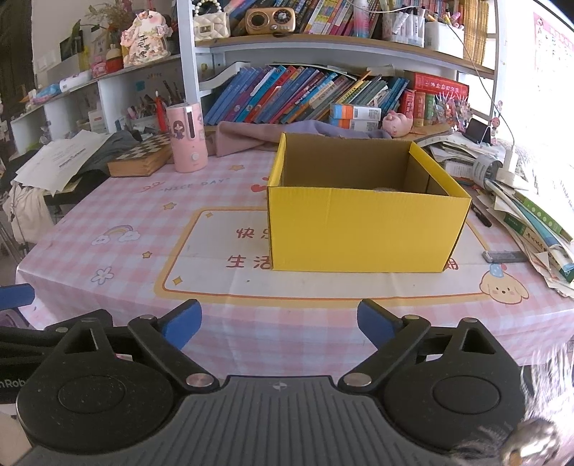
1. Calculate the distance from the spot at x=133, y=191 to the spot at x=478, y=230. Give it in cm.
73 centimetres
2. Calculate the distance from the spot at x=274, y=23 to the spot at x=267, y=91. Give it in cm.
23 centimetres
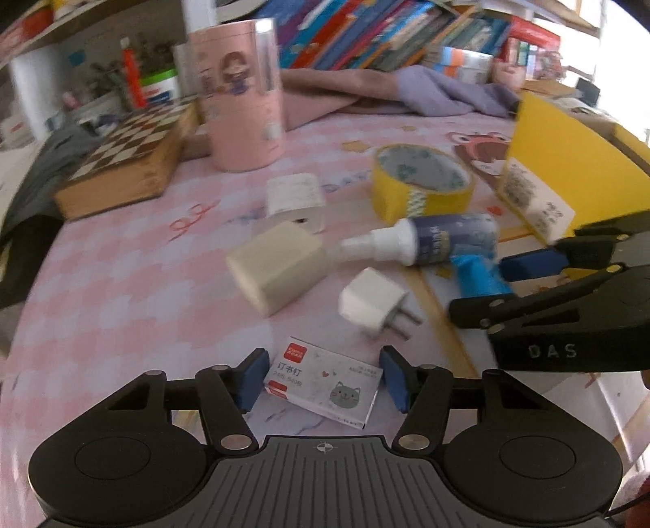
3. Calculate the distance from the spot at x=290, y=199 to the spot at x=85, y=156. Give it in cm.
33 centimetres
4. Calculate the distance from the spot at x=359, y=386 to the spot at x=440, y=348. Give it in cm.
6 centimetres
